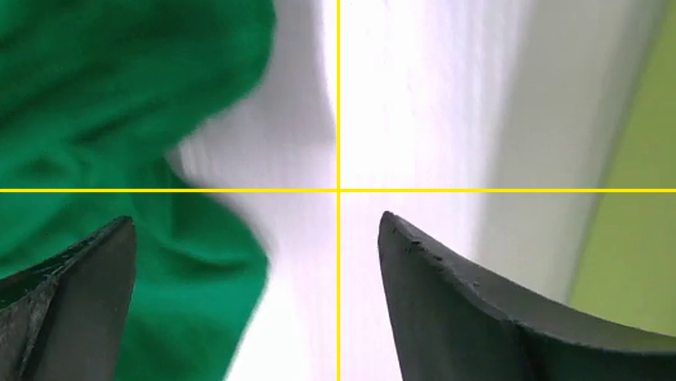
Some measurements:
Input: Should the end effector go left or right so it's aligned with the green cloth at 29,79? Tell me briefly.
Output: Hmm, left.
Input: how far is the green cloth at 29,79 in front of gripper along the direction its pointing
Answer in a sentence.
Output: The green cloth at 29,79 is 4.1 cm ahead.
